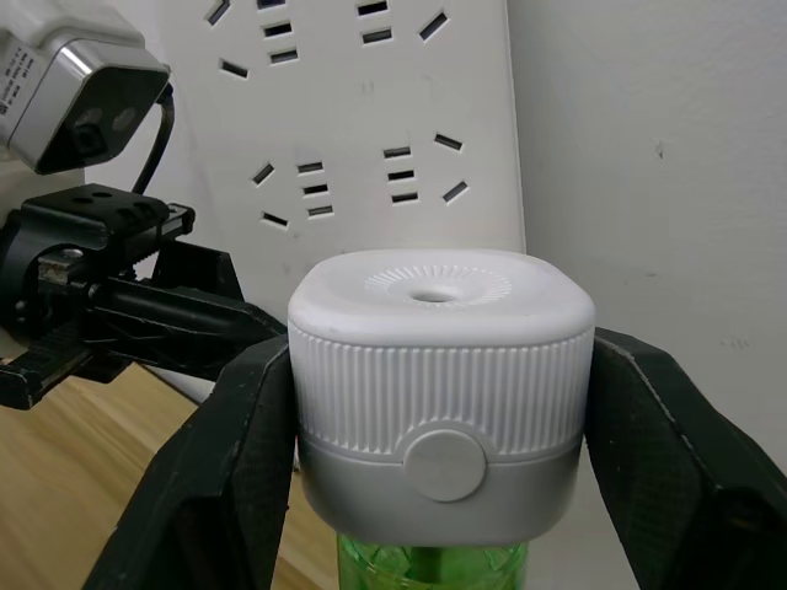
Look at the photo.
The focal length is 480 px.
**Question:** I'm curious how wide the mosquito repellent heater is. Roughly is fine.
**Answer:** ~5 cm

